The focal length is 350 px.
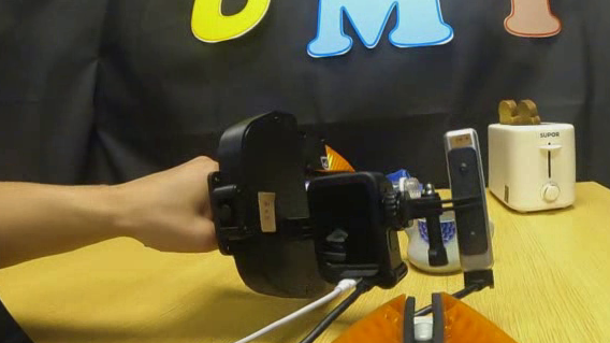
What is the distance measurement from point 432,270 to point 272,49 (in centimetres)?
71.4

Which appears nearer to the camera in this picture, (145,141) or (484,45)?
(484,45)

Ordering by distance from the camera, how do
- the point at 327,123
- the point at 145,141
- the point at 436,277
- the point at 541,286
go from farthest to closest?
the point at 145,141 > the point at 327,123 > the point at 436,277 > the point at 541,286

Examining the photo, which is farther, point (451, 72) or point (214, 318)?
point (451, 72)

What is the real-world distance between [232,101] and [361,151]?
0.378 metres

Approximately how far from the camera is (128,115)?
3.175 feet

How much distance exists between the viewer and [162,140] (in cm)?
97.1

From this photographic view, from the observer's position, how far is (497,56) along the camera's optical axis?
0.637 meters

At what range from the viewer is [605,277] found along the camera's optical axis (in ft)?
0.709

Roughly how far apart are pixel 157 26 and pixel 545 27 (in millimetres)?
1111

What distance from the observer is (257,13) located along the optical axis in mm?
822

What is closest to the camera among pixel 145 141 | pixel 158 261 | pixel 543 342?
pixel 543 342

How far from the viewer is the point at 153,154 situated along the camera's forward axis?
0.975 meters

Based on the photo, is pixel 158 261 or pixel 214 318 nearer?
pixel 214 318

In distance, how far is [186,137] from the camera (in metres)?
0.963

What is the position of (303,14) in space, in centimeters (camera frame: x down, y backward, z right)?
(-43.9, -78.7, -2.9)

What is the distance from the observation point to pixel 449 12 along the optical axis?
0.658 meters

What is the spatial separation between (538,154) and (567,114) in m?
0.296

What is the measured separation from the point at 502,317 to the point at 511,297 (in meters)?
0.039

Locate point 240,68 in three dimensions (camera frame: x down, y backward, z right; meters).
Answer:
(-0.298, -0.868, -0.187)

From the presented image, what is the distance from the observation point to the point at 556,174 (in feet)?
1.419

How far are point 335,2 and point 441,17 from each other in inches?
10.52

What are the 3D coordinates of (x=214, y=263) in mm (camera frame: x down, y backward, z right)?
(139, -444, -131)
